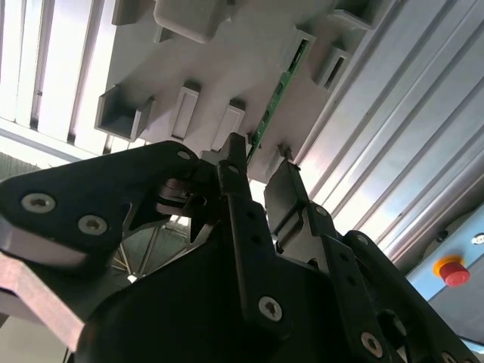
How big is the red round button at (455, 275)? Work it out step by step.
Actual span: about 2.8 cm
Edge pixels: (447, 263), (462, 284)
Span in the image = sqrt((462 - 447)^2 + (284 - 263)^2) = 26 px
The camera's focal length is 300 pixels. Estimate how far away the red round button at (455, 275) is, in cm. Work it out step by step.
Depth = focal length * actual span / span in the image = 300 * 2.8 / 26 = 32.3 cm
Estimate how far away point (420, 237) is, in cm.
39.0
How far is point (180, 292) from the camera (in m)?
0.068
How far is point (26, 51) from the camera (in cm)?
28.1
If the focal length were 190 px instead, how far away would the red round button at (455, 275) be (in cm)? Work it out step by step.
Depth = focal length * actual span / span in the image = 190 * 2.8 / 26 = 20.5 cm
